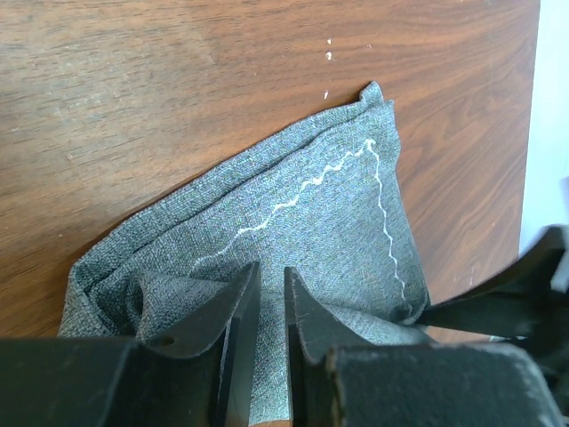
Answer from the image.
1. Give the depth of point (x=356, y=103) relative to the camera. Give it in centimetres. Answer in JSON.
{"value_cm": 19.2}
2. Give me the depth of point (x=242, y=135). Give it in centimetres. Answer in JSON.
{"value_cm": 14.8}
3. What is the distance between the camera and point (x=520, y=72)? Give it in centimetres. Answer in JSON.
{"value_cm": 42.8}
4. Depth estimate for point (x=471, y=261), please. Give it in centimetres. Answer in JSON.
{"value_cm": 40.6}
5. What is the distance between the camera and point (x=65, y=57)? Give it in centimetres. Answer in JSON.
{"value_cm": 10.0}
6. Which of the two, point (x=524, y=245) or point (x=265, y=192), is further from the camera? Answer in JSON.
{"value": "point (x=524, y=245)"}
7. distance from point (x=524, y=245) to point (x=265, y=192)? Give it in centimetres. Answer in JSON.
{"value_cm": 65.3}
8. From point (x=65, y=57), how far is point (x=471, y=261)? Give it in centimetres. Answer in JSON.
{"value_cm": 42.7}
